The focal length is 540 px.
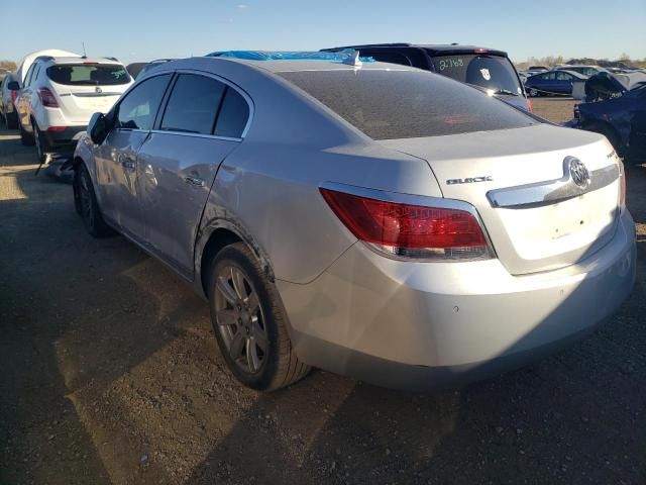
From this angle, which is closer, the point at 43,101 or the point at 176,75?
the point at 176,75

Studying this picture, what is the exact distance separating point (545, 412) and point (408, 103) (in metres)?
1.65

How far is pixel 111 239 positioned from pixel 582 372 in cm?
417

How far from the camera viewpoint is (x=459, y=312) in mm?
1908

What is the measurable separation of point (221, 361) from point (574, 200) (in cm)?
201

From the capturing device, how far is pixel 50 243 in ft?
16.7

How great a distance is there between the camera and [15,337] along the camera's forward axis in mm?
3312

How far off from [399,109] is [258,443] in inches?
66.6

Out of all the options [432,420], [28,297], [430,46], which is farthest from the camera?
[430,46]

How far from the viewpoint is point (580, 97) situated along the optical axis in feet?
45.4

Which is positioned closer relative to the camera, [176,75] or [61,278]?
[176,75]

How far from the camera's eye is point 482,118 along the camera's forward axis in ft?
9.00

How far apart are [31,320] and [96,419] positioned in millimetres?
1331

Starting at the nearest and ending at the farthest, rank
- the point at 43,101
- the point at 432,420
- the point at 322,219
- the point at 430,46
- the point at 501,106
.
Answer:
the point at 322,219 < the point at 432,420 < the point at 501,106 < the point at 430,46 < the point at 43,101

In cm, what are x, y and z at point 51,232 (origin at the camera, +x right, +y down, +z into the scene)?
(-272, -10, 540)

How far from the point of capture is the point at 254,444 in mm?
2391

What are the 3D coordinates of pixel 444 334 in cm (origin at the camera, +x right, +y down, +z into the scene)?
(44, 33, 194)

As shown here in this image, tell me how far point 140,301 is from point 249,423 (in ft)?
5.43

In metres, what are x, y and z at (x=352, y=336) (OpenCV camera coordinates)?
(0.12, 0.37, 2.10)

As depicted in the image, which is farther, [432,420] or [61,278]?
[61,278]

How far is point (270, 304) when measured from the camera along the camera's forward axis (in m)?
2.44

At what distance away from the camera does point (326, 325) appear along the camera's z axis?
7.14 ft

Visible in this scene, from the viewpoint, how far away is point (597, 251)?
7.56ft
